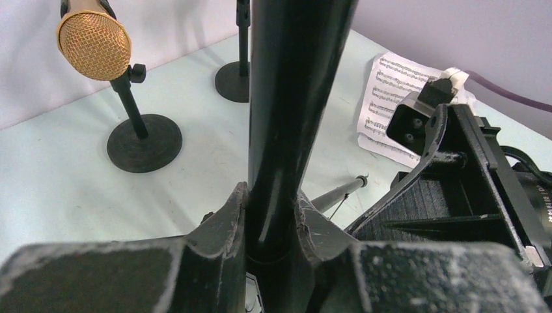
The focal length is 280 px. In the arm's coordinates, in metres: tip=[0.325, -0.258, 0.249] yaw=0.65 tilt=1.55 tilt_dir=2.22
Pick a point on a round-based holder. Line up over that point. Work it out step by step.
Round-based holder: at (138, 156)
Going straight down, the gripper lands at: (258, 294)
Gap right in the image ≈ -0.190 m
Gap up in the image ≈ 0.185 m
Image right, in the arm's axes = (cos(yaw), sin(yaw)) = (cos(0.65), sin(0.65)) = (0.796, 0.605)
Image up, in the arm's axes = (-sin(yaw), cos(yaw)) = (-0.605, 0.796)
Move = gap right * image right + gap up * image up = -0.190 * (0.796, 0.605) + 0.185 * (-0.605, 0.796) = (-0.263, 0.032) m
New position = tip + move = (0.325, -0.258) + (-0.263, 0.032) = (0.062, -0.226) m
Distance to move = sqrt((-0.263)^2 + 0.032^2) = 0.265 m
Already lined up (within 0.02 m)? 0.265 >= 0.02, so no
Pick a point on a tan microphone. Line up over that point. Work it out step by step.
Tan microphone: at (92, 36)
Going straight down, the gripper lands at: (258, 294)
Gap right in the image ≈ -0.132 m
Gap up in the image ≈ 0.110 m
Image right, in the arm's axes = (cos(yaw), sin(yaw)) = (cos(0.65), sin(0.65)) = (0.796, 0.605)
Image up, in the arm's axes = (-sin(yaw), cos(yaw)) = (-0.605, 0.796)
Move = gap right * image right + gap up * image up = -0.132 * (0.796, 0.605) + 0.110 * (-0.605, 0.796) = (-0.172, 0.008) m
New position = tip + move = (0.325, -0.258) + (-0.172, 0.008) = (0.153, -0.250) m
Distance to move = sqrt((-0.172)^2 + 0.008^2) = 0.172 m
Already lined up (within 0.02 m)? 0.172 >= 0.02, so no
